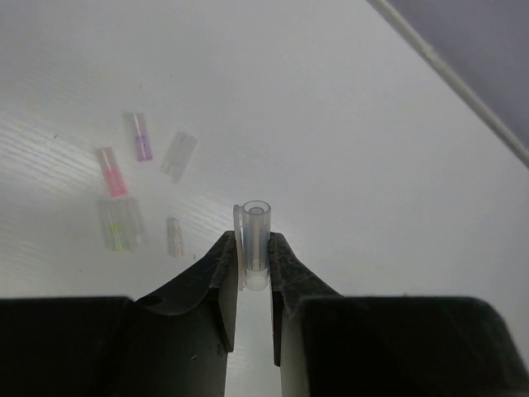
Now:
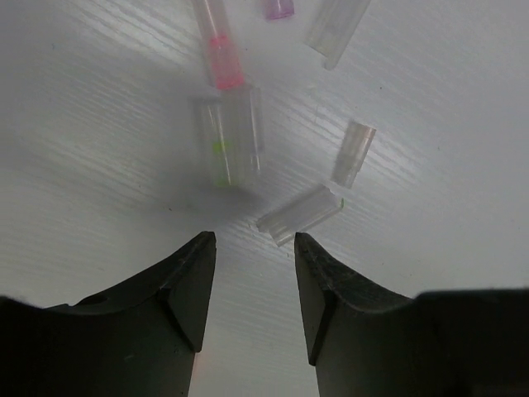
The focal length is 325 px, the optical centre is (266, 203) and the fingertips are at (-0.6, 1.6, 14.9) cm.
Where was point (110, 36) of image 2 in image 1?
[48, 173]
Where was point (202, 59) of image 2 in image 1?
[103, 181]
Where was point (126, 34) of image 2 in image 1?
[57, 171]
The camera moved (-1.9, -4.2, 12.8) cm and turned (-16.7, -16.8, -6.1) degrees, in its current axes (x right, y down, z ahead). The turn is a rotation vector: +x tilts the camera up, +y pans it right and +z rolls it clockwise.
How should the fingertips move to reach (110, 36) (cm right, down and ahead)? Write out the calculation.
Same point in image 1: (48, 173)
Lens distortion: small
Corrected for the turn = (48, 173) rotated by (16.7, 16.8, 6.1) degrees = (165, 65)
Shift in x = 165 - 110 = 55 px
Pixels from centre = 165 - 266 = -101 px
Depth = (focal length * move right - pixels from centre * move ahead) / shift = (325 * (-1.9) - (-101) * 12.8) / 55 = (-617.5 - (-1292.8)) / 55 = 675.3 / 55 = 12.3 cm
Right of the camera = (x - centre x) * depth / focal length = (110 - 266) * 12.3 / 325 = -5.9 cm
Down from the camera = (y - centre y) * depth / focal length = (36 - 203) * 12.3 / 325 = -6.3 cm
Offset = (right, down, depth) - fingertips = (-5.9, -6.3, 12.3) - (-0.6, 1.6, 14.9) = (-5.3, -7.9, -2.6) cm
Would the fingertips close on that exact spot? no
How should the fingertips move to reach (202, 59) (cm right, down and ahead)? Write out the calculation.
Same point in image 1: (103, 181)
Lens distortion: small, but the point shifts too little to triangulate reliably
Depth ~ 14.0 cm
Right of the camera = (x - centre x) * depth / focal length = (202 - 266) * 14.0 / 325 = -2.8 cm
Down from the camera = (y - centre y) * depth / focal length = (59 - 203) * 14.0 / 325 = -6.2 cm
Offset = (right, down, depth) - fingertips = (-2.8, -6.2, 14.0) - (-0.6, 1.6, 14.9) = (-2.2, -7.8, -0.9) cm
Would the fingertips close on that exact spot? no
